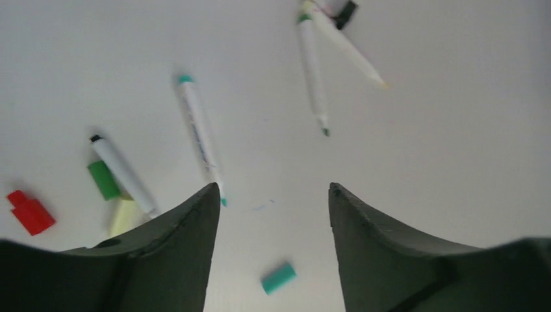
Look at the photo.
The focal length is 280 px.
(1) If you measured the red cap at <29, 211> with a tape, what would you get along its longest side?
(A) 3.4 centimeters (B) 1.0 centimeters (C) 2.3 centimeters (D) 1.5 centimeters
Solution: (A) 3.4 centimeters
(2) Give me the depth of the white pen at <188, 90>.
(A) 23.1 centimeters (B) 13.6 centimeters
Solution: (A) 23.1 centimeters
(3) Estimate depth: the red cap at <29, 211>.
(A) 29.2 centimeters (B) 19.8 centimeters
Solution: (B) 19.8 centimeters
